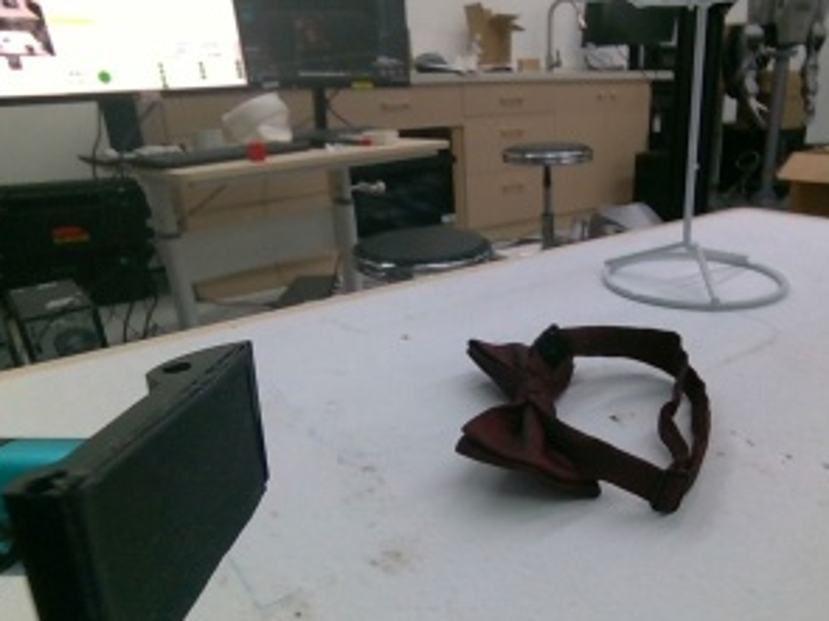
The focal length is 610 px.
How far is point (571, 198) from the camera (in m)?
3.305
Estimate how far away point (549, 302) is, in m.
0.441
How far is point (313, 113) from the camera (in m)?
2.165
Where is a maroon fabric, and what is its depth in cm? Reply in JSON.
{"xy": [518, 439], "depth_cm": 24.0}
